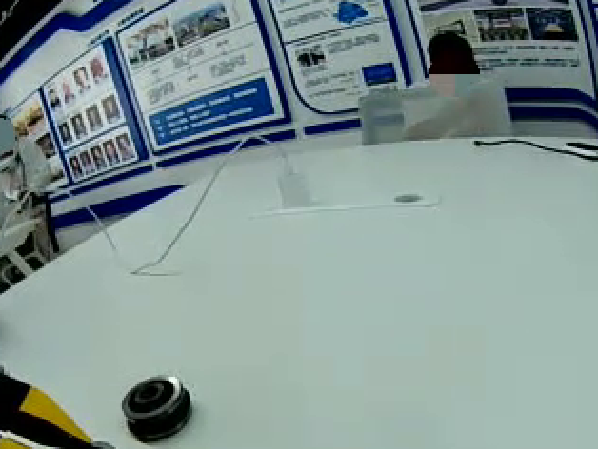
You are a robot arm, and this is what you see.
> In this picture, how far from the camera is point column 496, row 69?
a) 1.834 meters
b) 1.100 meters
a) 1.834 meters
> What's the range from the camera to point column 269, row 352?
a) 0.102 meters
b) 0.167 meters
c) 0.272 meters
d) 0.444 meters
c) 0.272 meters
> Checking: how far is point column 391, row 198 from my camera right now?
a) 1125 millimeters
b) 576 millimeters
b) 576 millimeters
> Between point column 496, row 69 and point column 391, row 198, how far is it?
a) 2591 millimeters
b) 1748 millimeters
b) 1748 millimeters
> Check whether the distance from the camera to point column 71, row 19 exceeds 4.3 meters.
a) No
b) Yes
a) No
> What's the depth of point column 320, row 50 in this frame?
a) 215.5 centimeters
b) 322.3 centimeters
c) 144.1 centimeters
a) 215.5 centimeters
